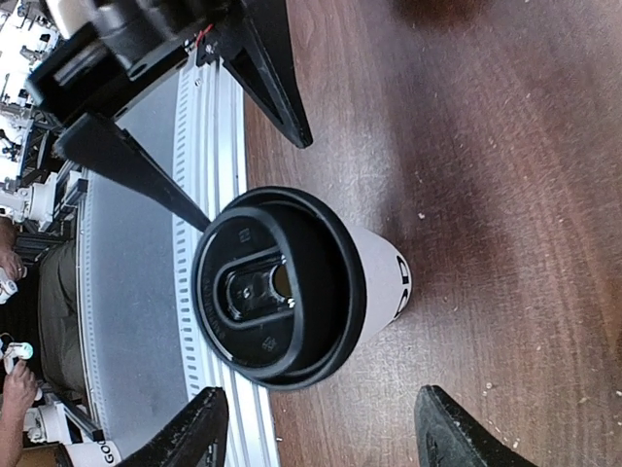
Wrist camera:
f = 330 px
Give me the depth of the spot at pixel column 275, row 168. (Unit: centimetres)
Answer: 29.1 cm
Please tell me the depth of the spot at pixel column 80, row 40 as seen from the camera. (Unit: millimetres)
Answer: 84 mm
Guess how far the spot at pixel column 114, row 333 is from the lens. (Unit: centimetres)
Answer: 45.7 cm
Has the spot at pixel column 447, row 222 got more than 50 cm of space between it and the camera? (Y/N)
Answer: N
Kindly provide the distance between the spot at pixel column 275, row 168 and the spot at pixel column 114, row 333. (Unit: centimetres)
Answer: 40.7 cm
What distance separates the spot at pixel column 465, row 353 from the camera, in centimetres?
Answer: 18.6 cm
